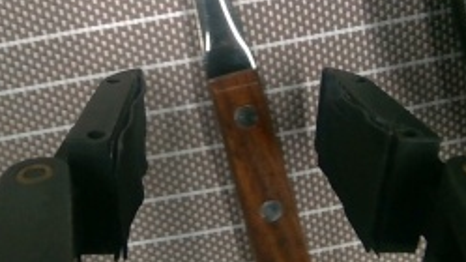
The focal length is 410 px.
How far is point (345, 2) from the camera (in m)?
0.110
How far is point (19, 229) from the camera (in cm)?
5.3
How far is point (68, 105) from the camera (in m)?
0.113
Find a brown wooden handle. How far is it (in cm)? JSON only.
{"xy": [266, 197], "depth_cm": 9.9}
